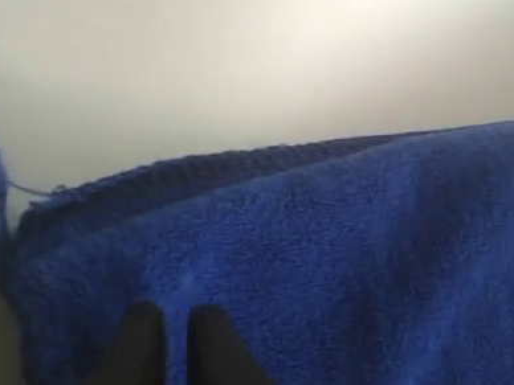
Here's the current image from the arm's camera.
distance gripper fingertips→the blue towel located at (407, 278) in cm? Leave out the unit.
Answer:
9
